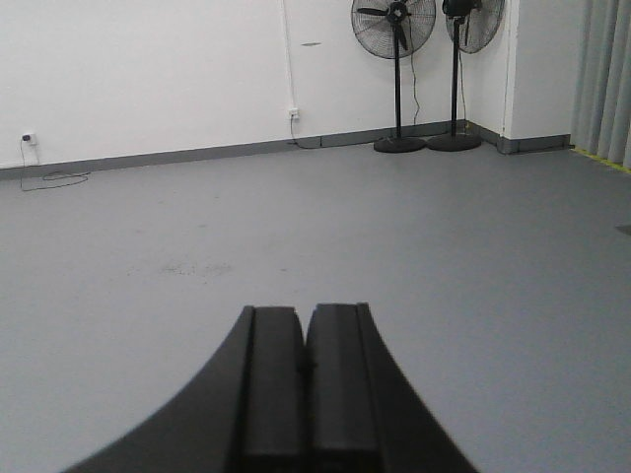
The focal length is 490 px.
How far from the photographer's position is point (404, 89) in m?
3.67

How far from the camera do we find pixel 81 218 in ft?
9.56

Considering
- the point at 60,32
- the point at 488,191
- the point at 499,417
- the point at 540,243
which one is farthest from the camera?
the point at 60,32

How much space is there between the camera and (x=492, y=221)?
7.521 ft

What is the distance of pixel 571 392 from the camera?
1287 mm

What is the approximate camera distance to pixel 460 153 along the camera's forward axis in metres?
3.33

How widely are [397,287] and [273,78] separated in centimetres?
227.0

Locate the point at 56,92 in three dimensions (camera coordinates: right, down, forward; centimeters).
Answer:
(-176.2, -89.2, 357.3)

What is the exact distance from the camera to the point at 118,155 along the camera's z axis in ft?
12.37

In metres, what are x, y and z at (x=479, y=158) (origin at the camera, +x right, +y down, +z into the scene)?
(1.176, -0.372, 3.194)

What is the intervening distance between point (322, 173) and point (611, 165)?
168.1 cm

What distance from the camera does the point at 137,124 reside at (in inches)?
145.37

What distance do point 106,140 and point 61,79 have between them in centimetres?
51.3

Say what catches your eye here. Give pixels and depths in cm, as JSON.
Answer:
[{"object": "plain white wall", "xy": [147, 69], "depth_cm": 355.1}, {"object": "white wall socket", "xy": [294, 113], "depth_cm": 370.8}]

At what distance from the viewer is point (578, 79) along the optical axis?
9.863 feet

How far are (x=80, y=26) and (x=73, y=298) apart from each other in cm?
223.4

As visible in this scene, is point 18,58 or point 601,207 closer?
point 601,207

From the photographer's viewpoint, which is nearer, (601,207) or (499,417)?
(499,417)
